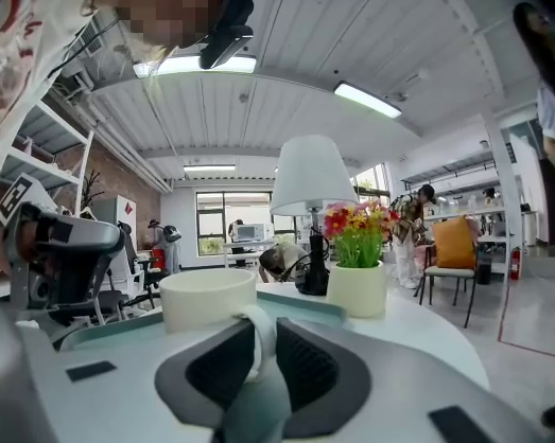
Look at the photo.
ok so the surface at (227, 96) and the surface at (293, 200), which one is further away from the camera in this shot the surface at (227, 96)
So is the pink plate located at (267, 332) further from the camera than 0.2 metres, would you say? not visible
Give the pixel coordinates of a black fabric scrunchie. not in frame
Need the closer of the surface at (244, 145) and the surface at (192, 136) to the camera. the surface at (192, 136)
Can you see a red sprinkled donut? no
